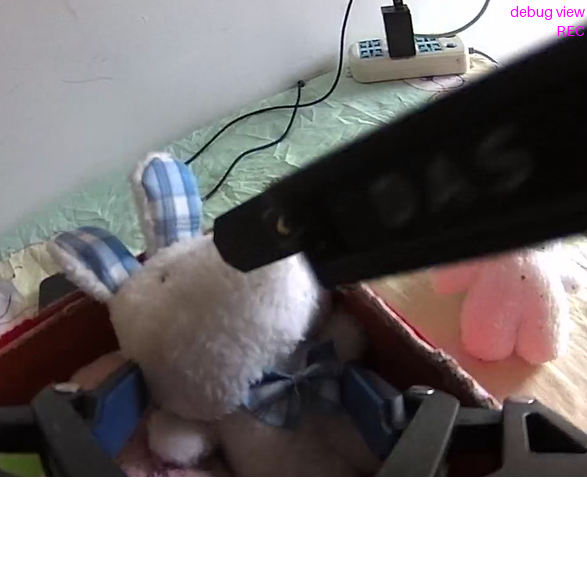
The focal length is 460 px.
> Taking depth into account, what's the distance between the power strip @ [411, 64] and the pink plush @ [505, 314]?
approx. 423mm
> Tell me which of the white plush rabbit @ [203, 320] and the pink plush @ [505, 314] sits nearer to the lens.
the white plush rabbit
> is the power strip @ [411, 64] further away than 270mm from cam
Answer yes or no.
yes
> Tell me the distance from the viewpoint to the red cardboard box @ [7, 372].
approx. 175mm
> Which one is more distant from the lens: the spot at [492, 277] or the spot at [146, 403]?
the spot at [492, 277]
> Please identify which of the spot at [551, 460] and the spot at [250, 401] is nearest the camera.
the spot at [551, 460]
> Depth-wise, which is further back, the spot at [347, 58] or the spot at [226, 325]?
the spot at [347, 58]
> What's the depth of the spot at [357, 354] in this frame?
approx. 159mm
